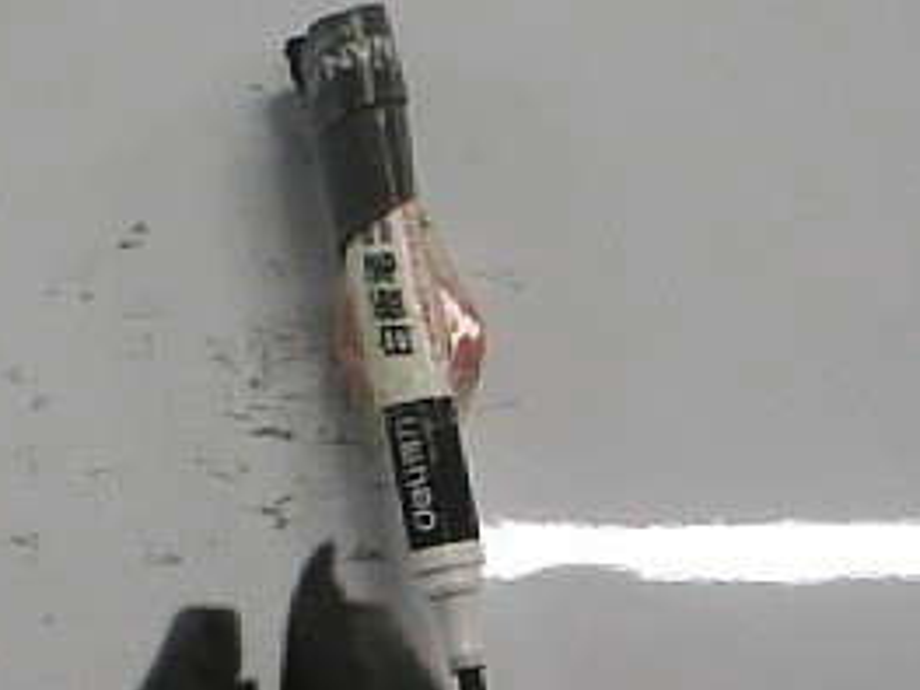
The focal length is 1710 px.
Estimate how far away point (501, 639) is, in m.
0.342
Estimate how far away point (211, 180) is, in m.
0.358
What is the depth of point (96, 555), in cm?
34.5
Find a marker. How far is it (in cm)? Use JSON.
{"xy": [411, 313], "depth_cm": 32.6}
